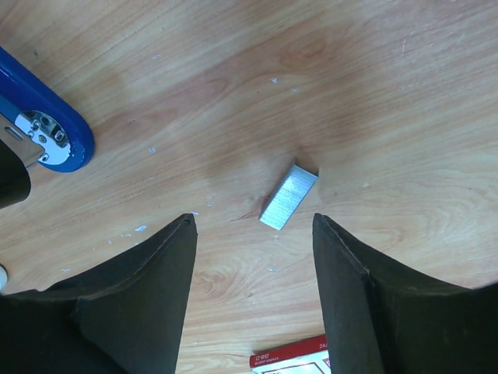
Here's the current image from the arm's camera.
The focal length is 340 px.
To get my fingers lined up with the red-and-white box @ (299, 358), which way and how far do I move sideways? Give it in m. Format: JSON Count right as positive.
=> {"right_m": 0.035}
